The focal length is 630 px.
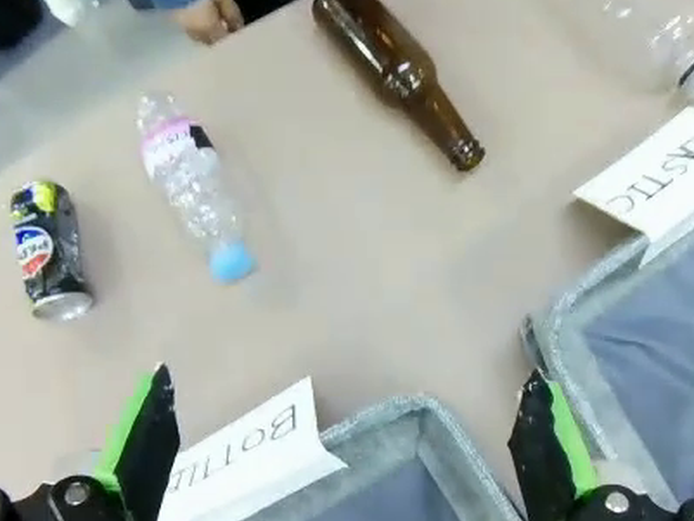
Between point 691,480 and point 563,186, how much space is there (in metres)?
0.243

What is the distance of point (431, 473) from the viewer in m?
0.426

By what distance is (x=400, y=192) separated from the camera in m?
0.485

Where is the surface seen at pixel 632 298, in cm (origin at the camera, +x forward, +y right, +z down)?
(43.3, 21.2, 2.9)

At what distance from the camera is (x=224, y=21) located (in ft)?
2.158

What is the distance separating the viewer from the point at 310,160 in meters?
0.503

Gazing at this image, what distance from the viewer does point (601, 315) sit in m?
0.433

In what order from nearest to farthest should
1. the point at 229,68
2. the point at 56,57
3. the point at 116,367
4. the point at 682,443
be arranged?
the point at 682,443 → the point at 116,367 → the point at 229,68 → the point at 56,57

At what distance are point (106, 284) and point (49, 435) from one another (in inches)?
5.55

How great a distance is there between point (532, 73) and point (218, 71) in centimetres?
27.4

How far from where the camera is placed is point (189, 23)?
0.635m

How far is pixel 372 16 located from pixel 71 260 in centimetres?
31.7

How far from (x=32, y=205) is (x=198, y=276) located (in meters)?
0.156

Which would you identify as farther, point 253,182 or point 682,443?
point 253,182

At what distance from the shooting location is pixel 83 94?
1.614 meters

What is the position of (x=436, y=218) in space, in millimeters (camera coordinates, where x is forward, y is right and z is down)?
(475, 69, -31)

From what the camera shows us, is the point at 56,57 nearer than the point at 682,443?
No

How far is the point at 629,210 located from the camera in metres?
0.375

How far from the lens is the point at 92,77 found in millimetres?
1624

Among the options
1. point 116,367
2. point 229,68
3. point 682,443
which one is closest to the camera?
point 682,443

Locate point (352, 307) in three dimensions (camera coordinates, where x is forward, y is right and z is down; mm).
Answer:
(469, 4, 35)

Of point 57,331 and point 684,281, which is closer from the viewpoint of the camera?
point 684,281

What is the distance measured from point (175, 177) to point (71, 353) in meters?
0.178
